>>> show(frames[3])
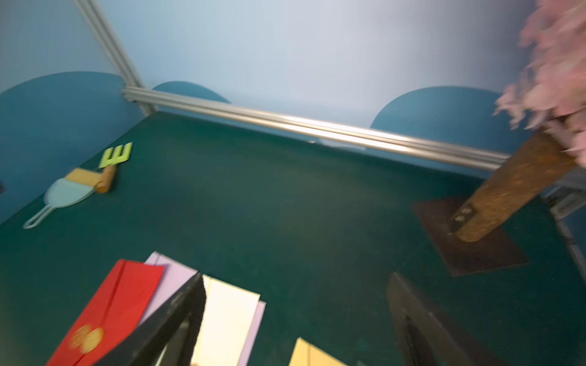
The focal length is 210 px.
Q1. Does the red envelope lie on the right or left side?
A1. Left.

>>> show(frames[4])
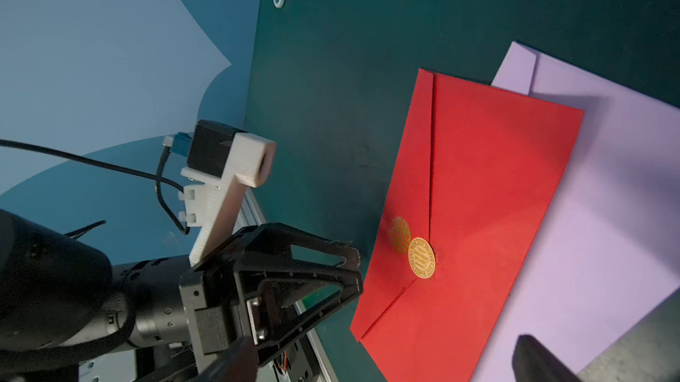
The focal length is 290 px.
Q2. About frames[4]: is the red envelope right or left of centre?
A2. Right.

